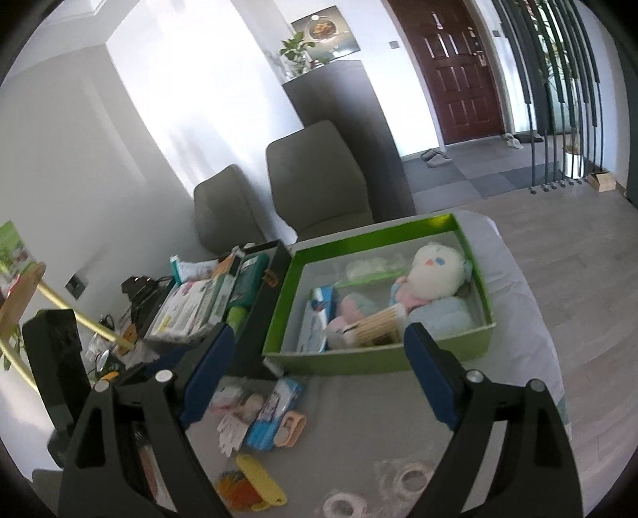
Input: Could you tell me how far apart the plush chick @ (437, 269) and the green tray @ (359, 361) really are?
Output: It's about 14.1 cm.
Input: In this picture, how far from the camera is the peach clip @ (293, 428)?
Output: Around 24.8 cm.
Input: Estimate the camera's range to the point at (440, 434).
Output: 18.7 cm from the camera.
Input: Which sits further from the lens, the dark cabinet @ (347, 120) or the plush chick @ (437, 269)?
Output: the dark cabinet
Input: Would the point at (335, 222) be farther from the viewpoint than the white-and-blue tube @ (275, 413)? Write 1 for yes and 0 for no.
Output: 1
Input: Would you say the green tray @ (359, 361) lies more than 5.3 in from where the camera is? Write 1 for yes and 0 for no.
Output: 1
